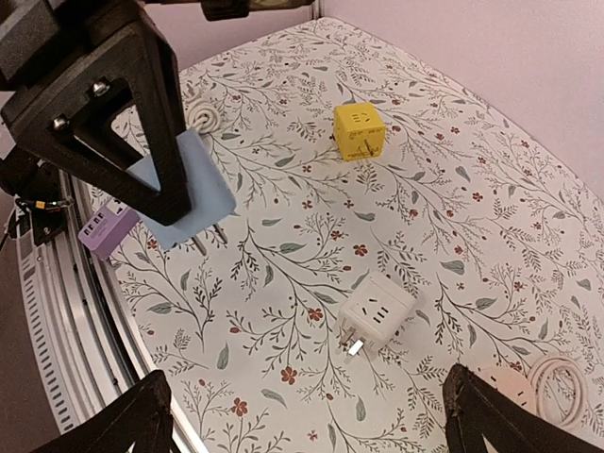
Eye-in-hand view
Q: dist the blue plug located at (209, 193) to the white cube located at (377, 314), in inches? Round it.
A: 8
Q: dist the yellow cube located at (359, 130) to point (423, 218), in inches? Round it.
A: 6
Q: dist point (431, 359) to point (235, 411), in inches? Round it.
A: 9
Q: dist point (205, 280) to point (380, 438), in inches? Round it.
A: 11
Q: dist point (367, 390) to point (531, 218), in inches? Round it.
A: 14
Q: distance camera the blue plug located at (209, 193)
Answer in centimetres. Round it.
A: 14
